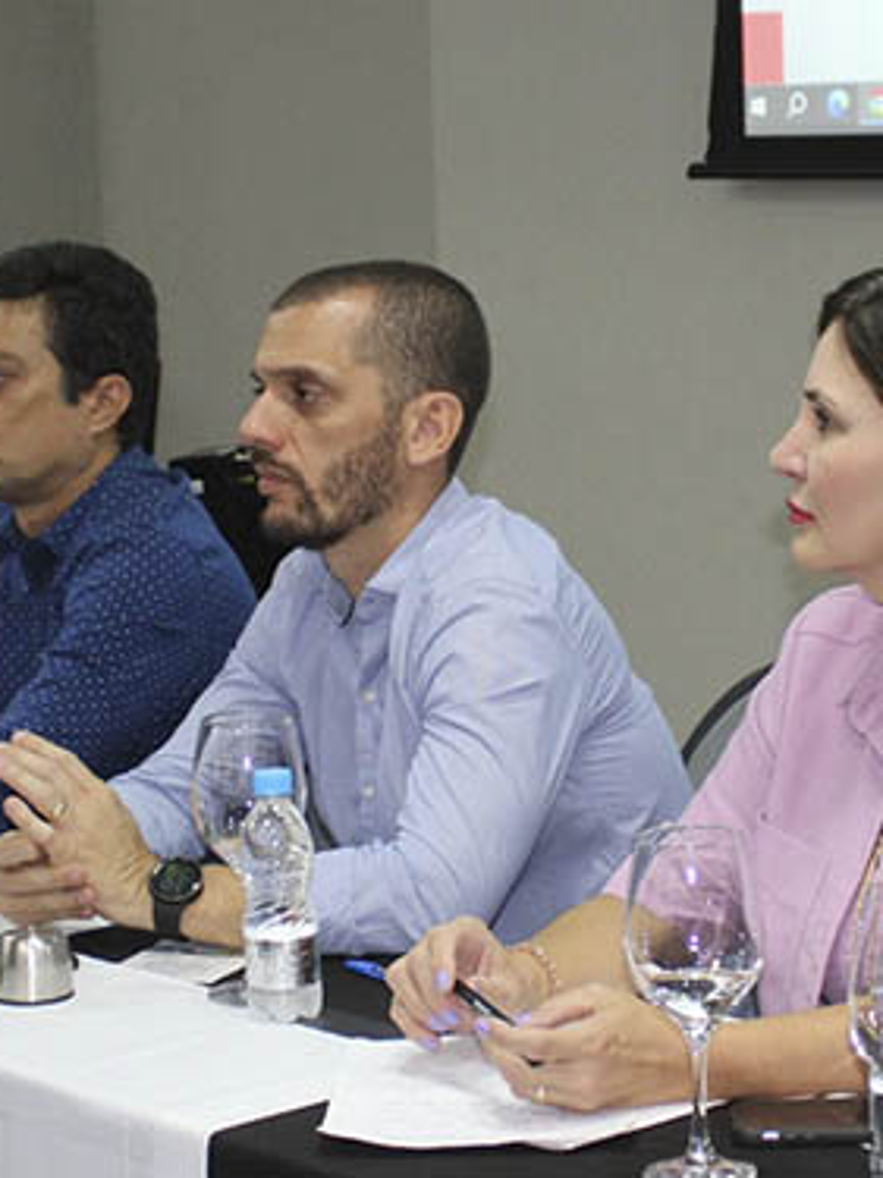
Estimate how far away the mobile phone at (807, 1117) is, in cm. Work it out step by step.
Edge pixels: (728, 1123), (868, 1120)
Physical size across the line of sight ≈ 9.0 cm
Size in the image = √((868 − 728)² + (1123 − 1120)²) = 140 px
Focal length ≈ 2570 px
Distance from the camera = focal length × physical size ÷ size in the image = 2570 × 9.0 ÷ 140 = 165.2 cm
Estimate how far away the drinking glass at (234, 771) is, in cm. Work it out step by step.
Edge pixels: (236, 703), (236, 869)
Physical size across the line of sight ≈ 13.1 cm
Size in the image = 869 − 703 = 166 px
Distance from the camera = focal length × physical size ÷ size in the image = 2570 × 13.1 ÷ 166 = 202.8 cm
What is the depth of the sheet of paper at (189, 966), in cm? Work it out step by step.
Edge pixels: (134, 954), (238, 974)
Physical size across the line of sight ≈ 8.5 cm
Size in the image = √((238 − 134)² + (974 − 954)²) = 106 px
Distance from the camera = focal length × physical size ÷ size in the image = 2570 × 8.5 ÷ 106 = 206.1 cm
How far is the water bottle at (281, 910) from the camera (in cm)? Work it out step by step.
Edge pixels: (276, 766), (282, 1022)
Physical size across the line of sight ≈ 19.6 cm
Size in the image = √((282 − 276)² + (1022 − 766)²) = 256 px
Distance from the camera = focal length × physical size ÷ size in the image = 2570 × 19.6 ÷ 256 = 196.8 cm
